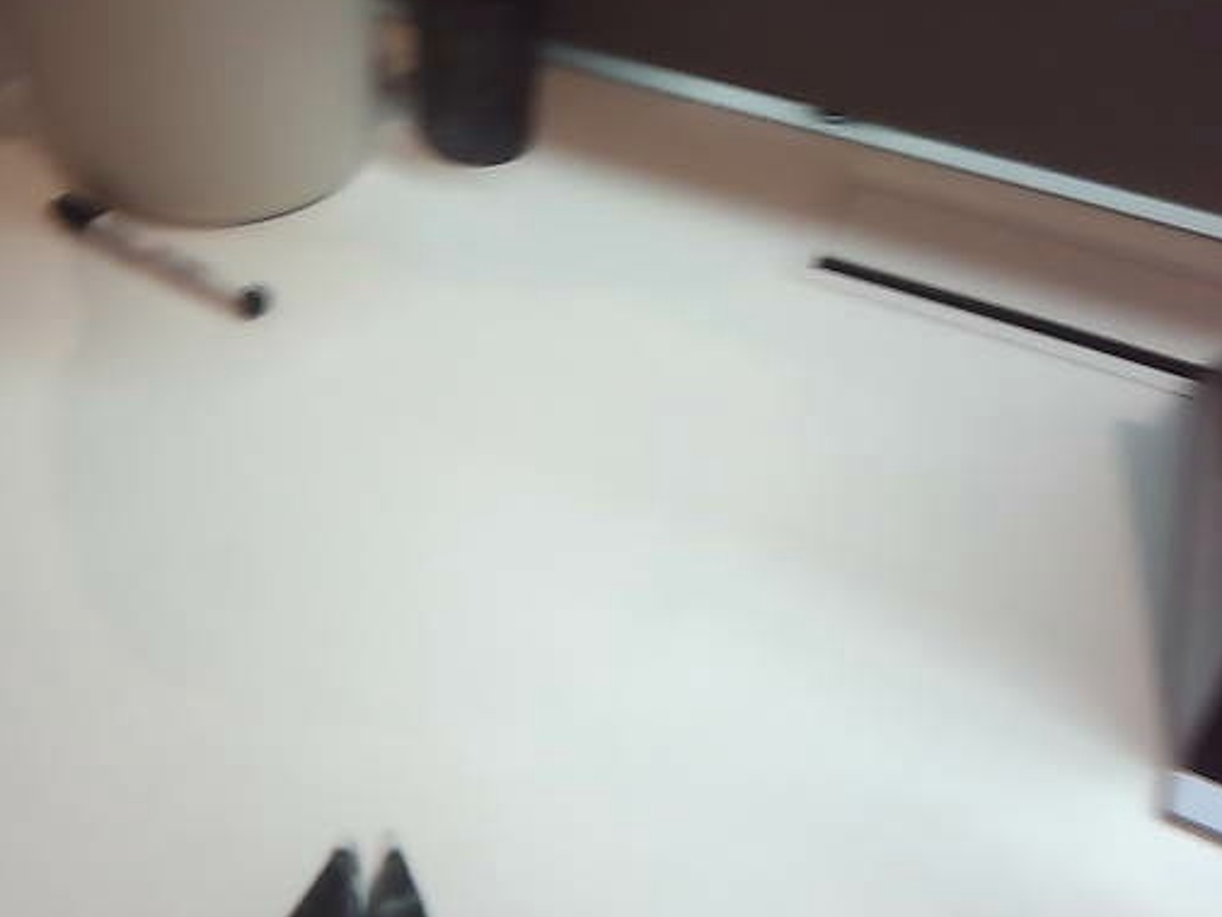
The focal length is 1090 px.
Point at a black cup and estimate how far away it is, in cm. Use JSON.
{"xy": [475, 1], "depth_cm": 62.6}
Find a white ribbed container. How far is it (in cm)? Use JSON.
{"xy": [192, 8], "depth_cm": 52.6}
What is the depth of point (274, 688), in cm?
41.7
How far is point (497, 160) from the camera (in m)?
0.692
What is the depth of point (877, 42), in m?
0.650
